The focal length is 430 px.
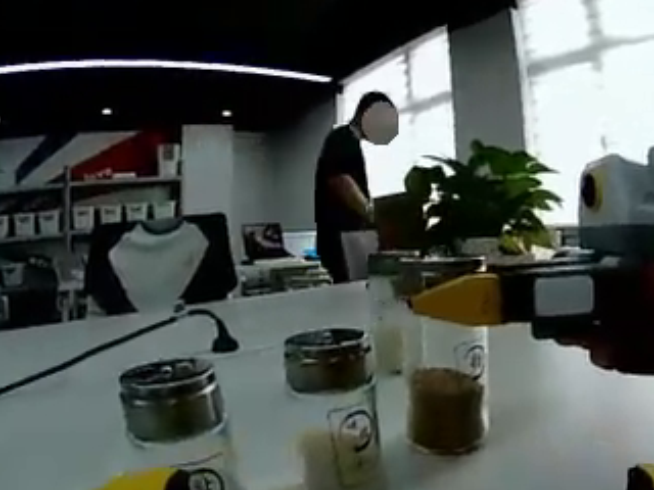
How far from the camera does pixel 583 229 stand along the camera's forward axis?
0.24 meters

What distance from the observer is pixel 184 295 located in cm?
116.5

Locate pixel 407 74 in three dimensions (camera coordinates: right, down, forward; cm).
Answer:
(65.6, -152.2, 355.6)

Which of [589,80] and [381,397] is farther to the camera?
[589,80]

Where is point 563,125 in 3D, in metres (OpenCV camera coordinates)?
(1.421, -0.783, 2.309)

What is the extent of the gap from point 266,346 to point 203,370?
1.415 ft

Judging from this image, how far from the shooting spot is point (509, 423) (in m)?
0.26

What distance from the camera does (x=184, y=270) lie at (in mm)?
1192

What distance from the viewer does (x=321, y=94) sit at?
4.71 m

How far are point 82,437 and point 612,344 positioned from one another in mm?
390

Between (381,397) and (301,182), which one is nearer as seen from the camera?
(381,397)

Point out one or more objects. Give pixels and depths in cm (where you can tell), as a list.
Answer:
- window [644,84]
- steel lid [172,403]: 14.9 cm
- brown-filled bottle [446,380]: 23.4 cm
- potted plant [487,197]: 90.8 cm

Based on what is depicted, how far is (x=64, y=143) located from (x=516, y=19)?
486.0 centimetres

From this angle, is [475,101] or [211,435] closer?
[211,435]

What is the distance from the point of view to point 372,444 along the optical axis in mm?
195

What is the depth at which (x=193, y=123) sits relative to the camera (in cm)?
512.5

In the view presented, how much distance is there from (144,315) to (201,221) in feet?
1.17

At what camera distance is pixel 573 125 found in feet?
7.36
